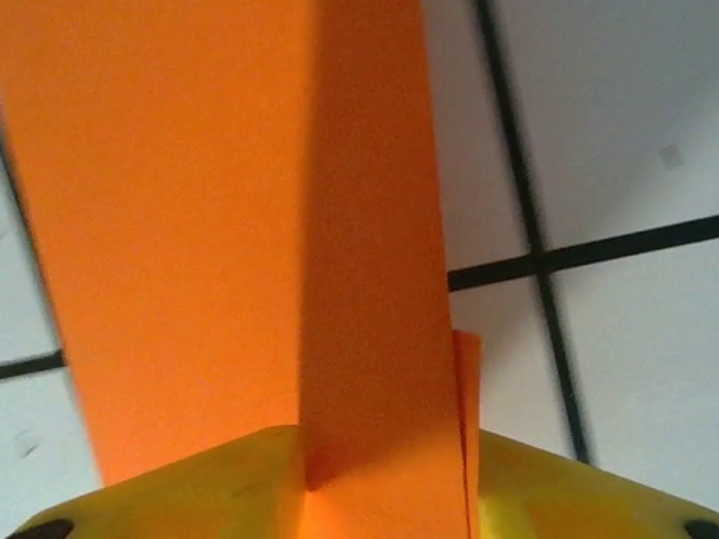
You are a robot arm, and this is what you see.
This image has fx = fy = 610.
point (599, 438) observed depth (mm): 114
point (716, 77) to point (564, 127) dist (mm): 25
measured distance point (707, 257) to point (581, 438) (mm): 40
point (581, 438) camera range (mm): 115
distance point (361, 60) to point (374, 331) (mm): 44
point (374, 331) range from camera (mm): 98
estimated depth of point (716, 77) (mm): 96
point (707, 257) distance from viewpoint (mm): 103
